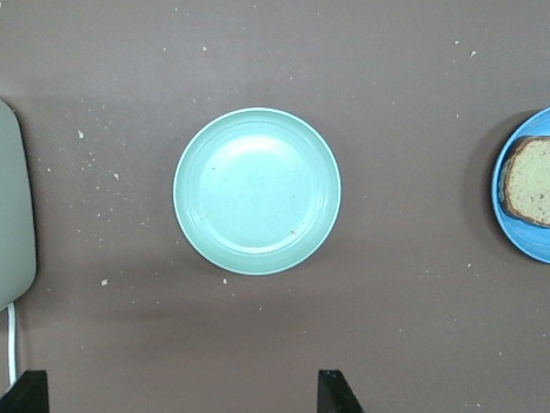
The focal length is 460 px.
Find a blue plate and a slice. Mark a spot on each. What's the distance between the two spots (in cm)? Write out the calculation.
Blue plate: pixel (258, 177), depth ≈ 55.6 cm
Slice: pixel (543, 177), depth ≈ 54.0 cm
Gap in the image plane ≈ 34.0 cm
Depth gap = 55.6 - 54.0 = 1.6 cm
Total distance = √(gap in the image plane² + depth gap²) = √(34.0² + 1.6²) = 34.0 cm
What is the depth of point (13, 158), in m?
0.506
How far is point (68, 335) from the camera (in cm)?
58.1
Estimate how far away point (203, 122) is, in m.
0.553
